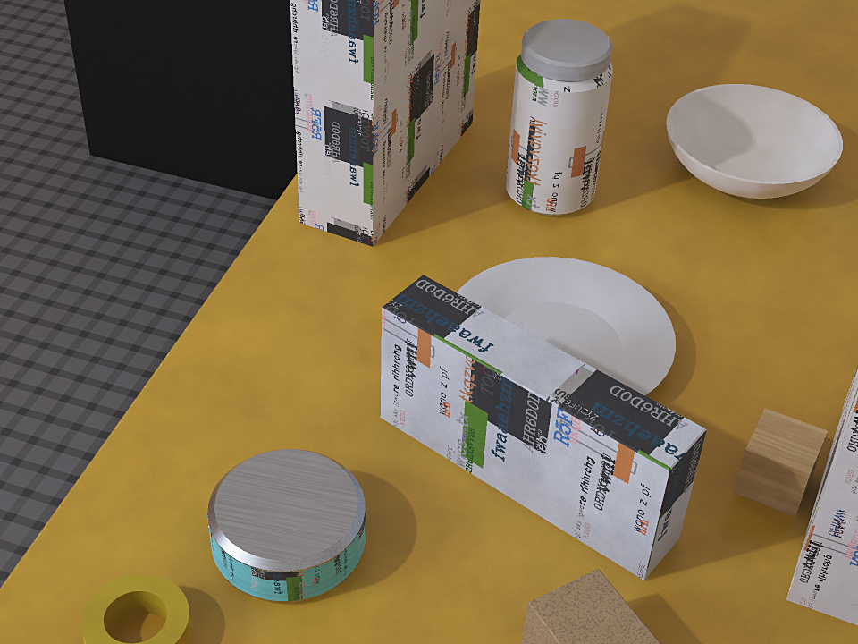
Checking: how far is the bowl located at (752, 139) from my camera right now?
41 inches
Depth to the box located at (538, 424), please.
28 inches
Which is closer to where the photo was taken from, point (408, 131) or point (628, 416)?
point (628, 416)
I'd like to know the distance between the bowl located at (752, 139) and the can located at (287, 525).
21 inches
Let me check the distance from the cube located at (779, 461) to point (309, 21).
15 inches
I want to know how far the can located at (287, 525) is from the camera.
28 inches
